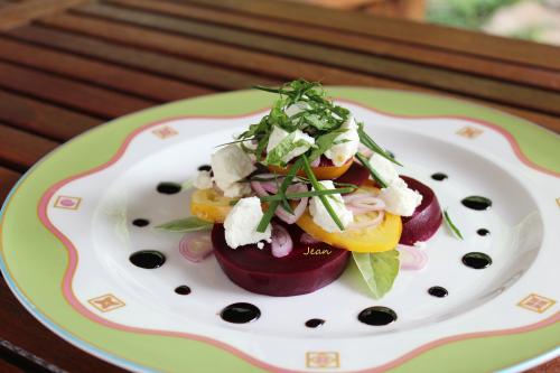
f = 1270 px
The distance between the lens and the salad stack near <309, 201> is 62 cm.
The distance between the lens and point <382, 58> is 90 cm.
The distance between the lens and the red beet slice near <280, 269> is 61 cm.
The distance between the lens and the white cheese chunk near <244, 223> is 62 cm.
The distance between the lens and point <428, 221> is 66 cm.
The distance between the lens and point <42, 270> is 60 cm.
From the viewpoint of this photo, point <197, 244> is 65 cm away.
